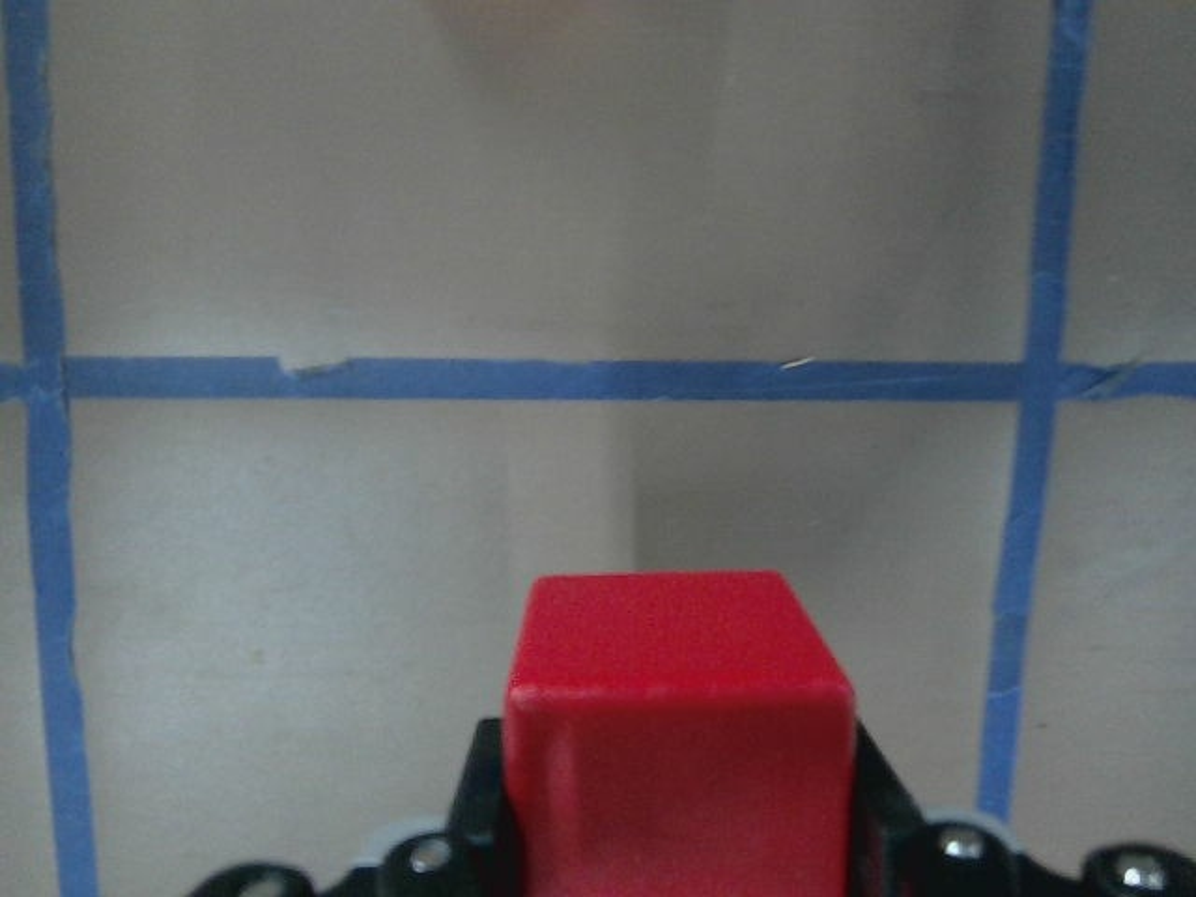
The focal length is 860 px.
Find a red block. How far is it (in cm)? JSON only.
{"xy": [679, 729], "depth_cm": 12.6}
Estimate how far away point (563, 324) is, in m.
0.21
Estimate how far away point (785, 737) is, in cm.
12.7
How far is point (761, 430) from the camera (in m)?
0.22
